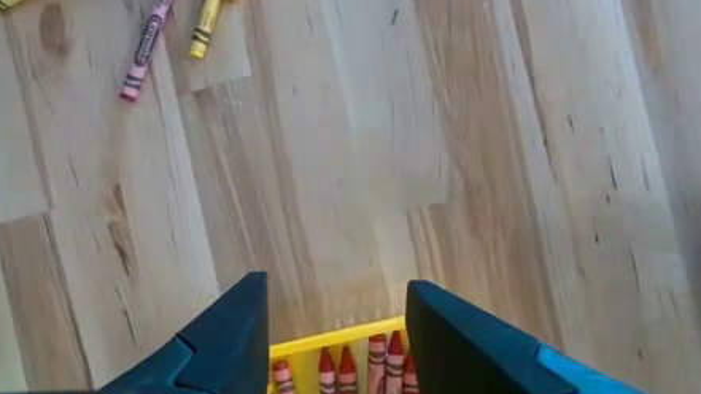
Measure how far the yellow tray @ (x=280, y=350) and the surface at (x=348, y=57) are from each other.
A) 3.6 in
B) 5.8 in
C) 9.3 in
B) 5.8 in
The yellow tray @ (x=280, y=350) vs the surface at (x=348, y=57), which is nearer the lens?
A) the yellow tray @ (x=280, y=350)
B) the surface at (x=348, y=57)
A) the yellow tray @ (x=280, y=350)
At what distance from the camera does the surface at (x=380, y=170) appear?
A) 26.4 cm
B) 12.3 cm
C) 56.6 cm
A) 26.4 cm
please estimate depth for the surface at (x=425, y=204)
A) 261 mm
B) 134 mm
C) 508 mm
A) 261 mm
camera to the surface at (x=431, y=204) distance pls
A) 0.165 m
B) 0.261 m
B) 0.261 m
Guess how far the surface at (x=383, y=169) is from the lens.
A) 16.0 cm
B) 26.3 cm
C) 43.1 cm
B) 26.3 cm
